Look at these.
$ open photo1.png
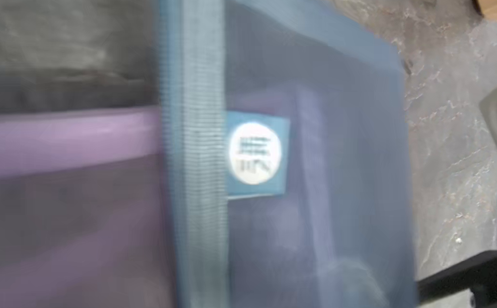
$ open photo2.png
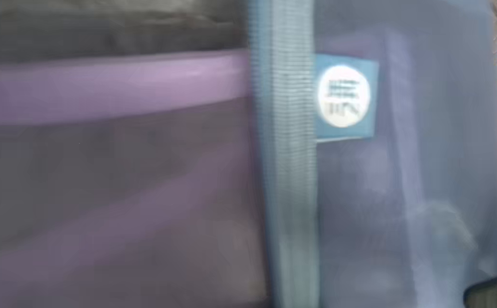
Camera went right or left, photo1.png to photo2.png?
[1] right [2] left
[2] left

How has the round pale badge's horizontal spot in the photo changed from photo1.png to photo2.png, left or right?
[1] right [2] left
[1] right

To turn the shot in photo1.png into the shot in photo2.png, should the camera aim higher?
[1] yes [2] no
[2] no

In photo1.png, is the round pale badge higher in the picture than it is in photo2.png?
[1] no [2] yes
[1] no

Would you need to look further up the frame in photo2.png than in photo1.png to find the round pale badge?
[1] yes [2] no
[1] yes

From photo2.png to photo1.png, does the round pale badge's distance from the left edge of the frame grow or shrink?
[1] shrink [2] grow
[1] shrink

